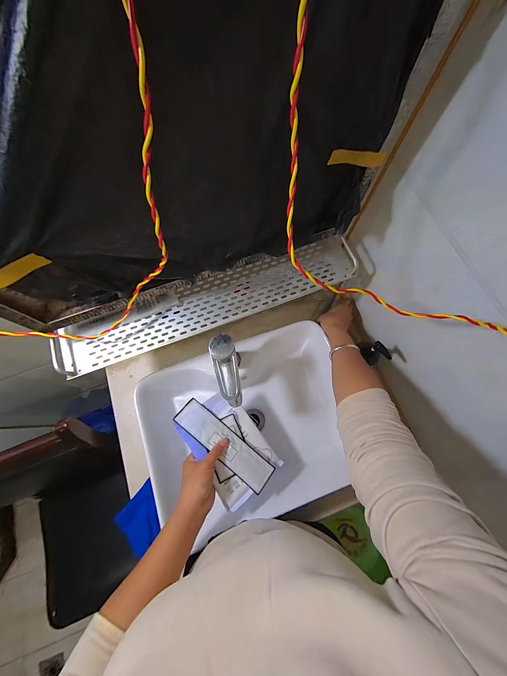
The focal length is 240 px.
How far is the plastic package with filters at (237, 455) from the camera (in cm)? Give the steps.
Endpoints: (189, 400), (258, 494)
True span: about 23.8 cm
Apparent span = sqrt((258 - 189)^2 + (494 - 400)^2) = 117 px
Distance from the camera = focal length * true span / apparent span = 240 * 23.8 / 117 = 48.8 cm
